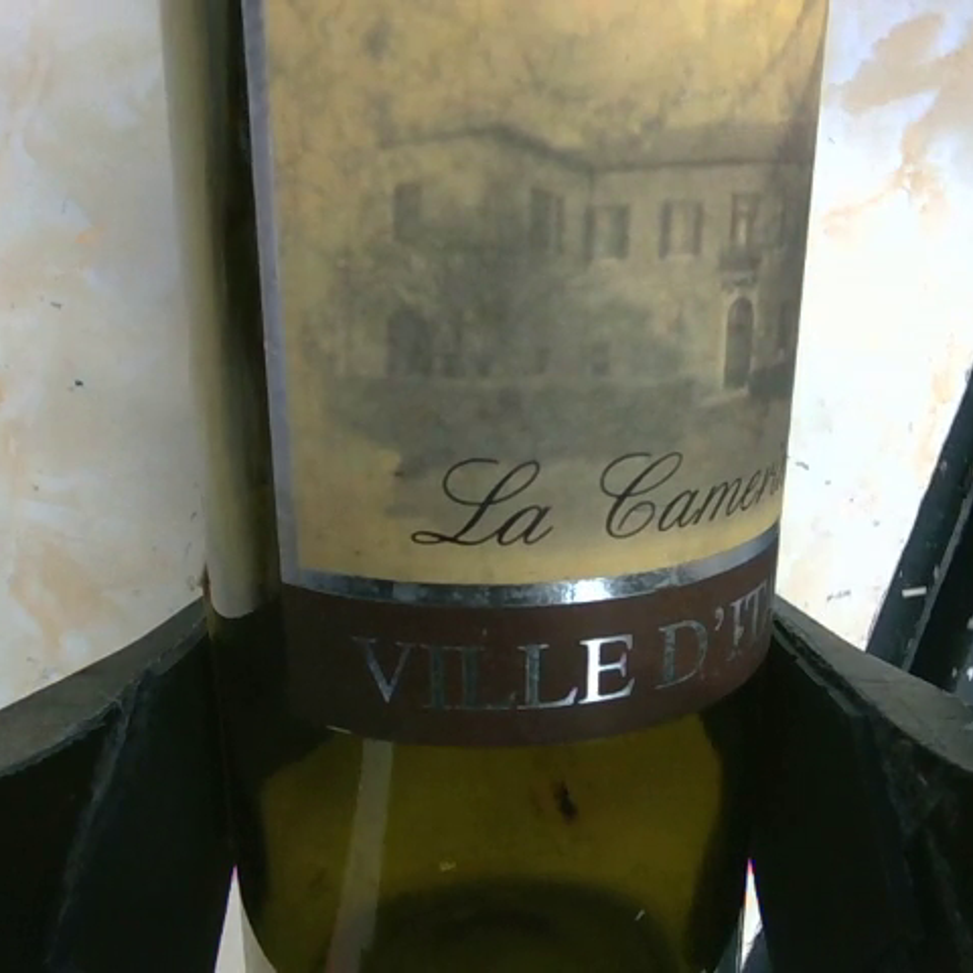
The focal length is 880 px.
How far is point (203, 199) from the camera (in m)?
0.083
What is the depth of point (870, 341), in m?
0.200
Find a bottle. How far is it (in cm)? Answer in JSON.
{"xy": [495, 177], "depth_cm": 7.1}
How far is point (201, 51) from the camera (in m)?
0.078
